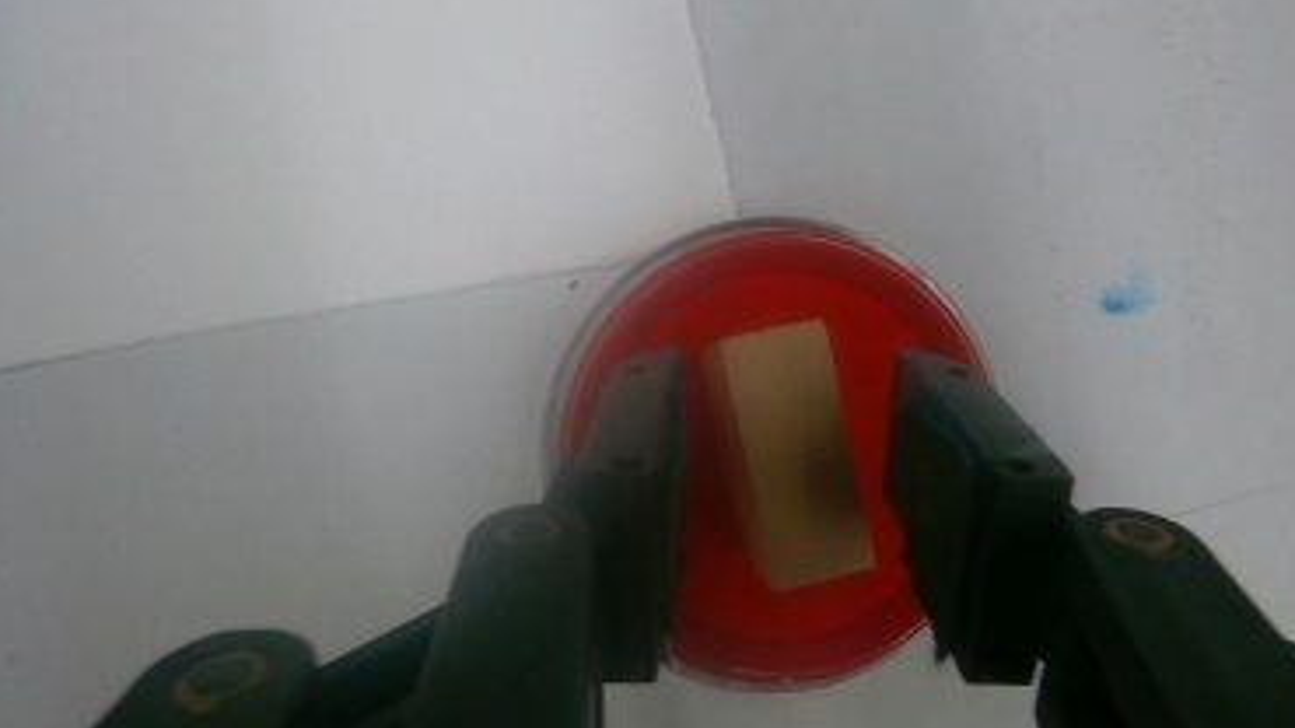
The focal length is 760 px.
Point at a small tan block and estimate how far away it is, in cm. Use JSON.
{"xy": [771, 369], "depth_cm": 9.8}
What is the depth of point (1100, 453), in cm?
15.3
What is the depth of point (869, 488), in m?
0.119
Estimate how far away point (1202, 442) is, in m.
0.157
